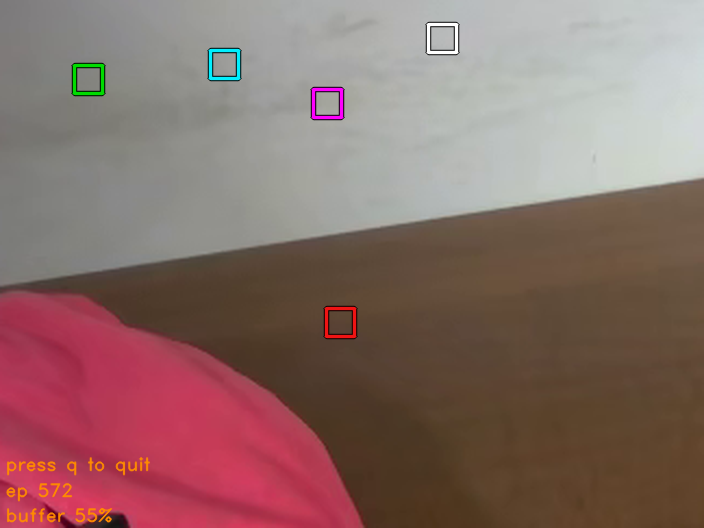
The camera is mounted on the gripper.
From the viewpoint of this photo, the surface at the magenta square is 59.4 cm away.
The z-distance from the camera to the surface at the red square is 49.1 cm.
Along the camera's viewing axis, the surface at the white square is 56.1 cm out.
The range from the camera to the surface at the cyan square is 58.9 cm.
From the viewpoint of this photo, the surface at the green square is 60.6 cm away.
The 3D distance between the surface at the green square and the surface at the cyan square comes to 10.8 cm.
